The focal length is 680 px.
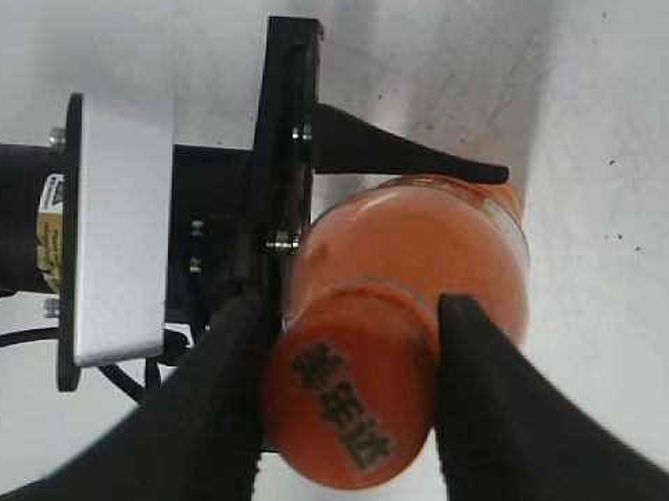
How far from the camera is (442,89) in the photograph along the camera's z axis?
323 mm

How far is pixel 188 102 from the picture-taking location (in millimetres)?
358

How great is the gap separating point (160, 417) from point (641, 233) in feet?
0.93

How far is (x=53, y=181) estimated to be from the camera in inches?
8.84

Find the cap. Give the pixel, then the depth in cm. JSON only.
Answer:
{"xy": [349, 407], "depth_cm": 10.6}

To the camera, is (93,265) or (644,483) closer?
(644,483)

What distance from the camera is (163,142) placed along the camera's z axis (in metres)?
0.16

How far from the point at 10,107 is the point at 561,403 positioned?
0.38 meters

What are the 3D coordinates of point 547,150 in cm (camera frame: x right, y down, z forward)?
(10.1, -4.7, 31.7)

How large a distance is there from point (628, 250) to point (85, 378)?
30.5cm

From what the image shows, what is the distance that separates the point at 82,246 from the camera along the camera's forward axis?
0.536ft

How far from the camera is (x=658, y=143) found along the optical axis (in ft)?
1.00

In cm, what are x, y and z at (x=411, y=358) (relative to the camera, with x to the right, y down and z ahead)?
(1.2, 1.7, 10.9)

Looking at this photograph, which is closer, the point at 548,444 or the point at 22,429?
the point at 548,444

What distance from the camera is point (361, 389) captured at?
0.348 ft

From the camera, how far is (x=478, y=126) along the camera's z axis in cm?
32.3

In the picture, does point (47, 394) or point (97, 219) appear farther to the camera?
point (47, 394)
